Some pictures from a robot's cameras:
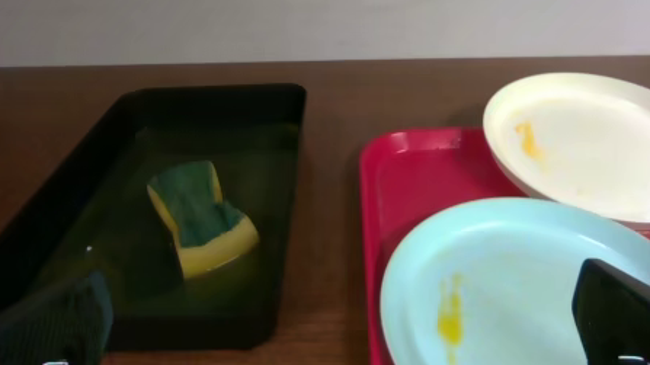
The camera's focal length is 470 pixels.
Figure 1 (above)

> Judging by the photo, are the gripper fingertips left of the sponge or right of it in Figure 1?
Right.
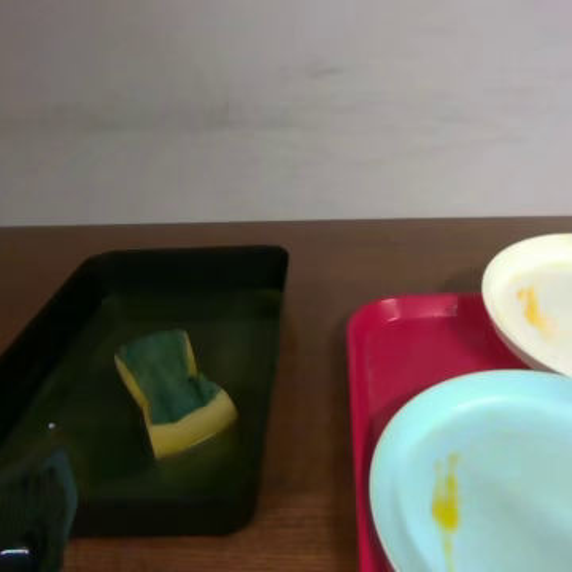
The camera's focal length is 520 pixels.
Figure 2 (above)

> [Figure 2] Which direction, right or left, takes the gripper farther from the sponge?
Right.
